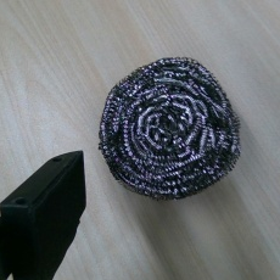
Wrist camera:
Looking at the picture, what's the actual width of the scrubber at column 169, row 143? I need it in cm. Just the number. 5.5
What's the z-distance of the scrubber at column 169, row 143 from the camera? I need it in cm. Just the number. 9.9
